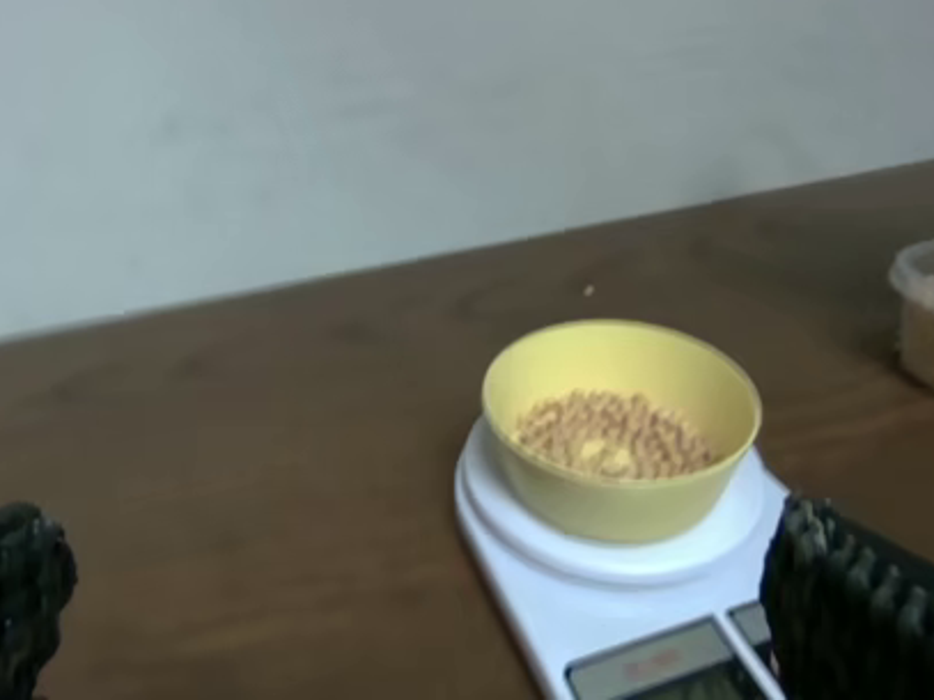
Operator: would 20 cm of forward travel leave the gripper short of the pale yellow bowl located at (629, 356)
Answer yes or no.
Robot: yes
Operator: does the gripper need to shift right to line up with the white scale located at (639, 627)
Answer yes or no.
Robot: yes
Operator: What's the lateral misalignment of the pale yellow bowl located at (629, 356) relative to the jaws? No need to be exact.
Robot: right by 10 cm
Operator: How far must you still advance to be level with the white scale? No need to be exact.
Robot: approx. 13 cm
Operator: Say whether I should move up or down, in my camera's view, to point at the white scale.
Robot: down
